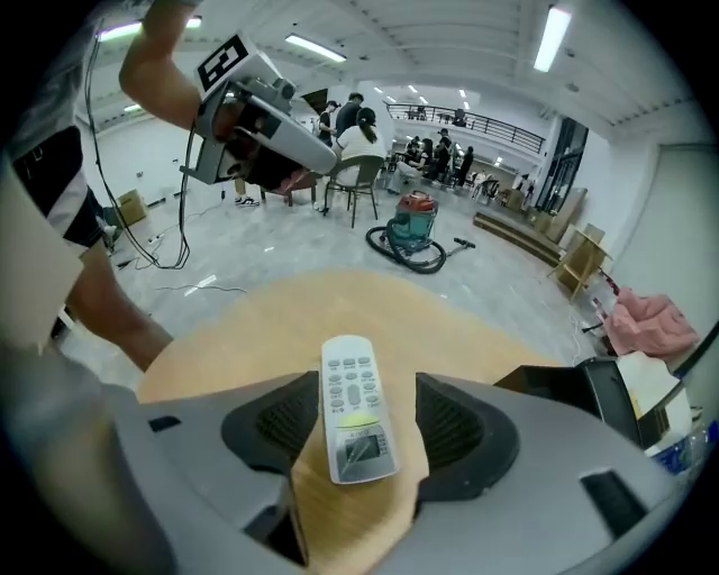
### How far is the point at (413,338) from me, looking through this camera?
about 20.8 centimeters

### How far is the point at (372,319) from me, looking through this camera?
about 22.5 centimeters

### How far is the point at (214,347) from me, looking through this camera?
about 16.3 centimeters

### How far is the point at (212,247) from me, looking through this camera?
about 117.0 centimeters

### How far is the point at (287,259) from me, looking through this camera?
about 111.4 centimeters

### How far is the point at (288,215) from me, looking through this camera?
about 176.3 centimeters

